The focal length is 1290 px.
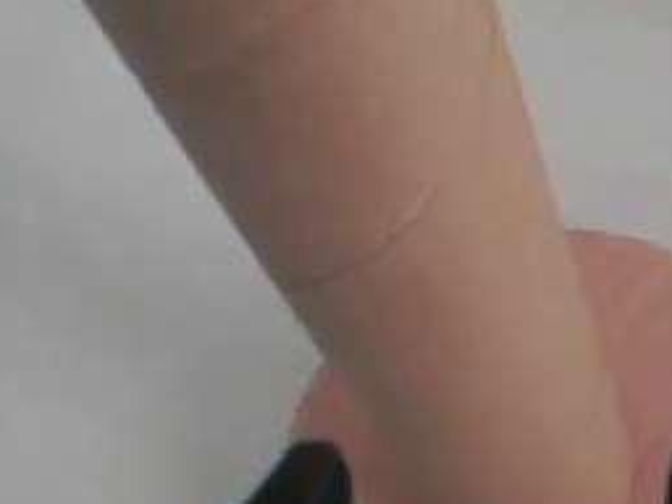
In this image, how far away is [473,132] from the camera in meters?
0.180

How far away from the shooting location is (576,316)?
0.778 feet

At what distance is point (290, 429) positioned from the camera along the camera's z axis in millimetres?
359

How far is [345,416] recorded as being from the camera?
1.085 feet

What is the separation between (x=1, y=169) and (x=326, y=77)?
0.319m

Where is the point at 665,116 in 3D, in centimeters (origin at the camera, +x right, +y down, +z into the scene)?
(9.9, -4.1, 37.9)

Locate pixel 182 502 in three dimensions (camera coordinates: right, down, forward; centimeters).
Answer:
(-4.0, 6.6, 35.8)

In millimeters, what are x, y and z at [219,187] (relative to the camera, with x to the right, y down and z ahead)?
(-16, -9, 184)

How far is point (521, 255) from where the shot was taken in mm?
206

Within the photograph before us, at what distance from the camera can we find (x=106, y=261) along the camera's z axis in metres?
0.418

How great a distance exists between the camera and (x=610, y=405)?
27.1 cm

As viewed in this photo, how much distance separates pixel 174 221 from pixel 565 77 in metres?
0.131

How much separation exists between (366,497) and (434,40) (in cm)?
17.4

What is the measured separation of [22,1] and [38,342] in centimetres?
15.9

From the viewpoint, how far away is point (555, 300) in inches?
8.82

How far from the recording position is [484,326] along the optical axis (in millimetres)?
211
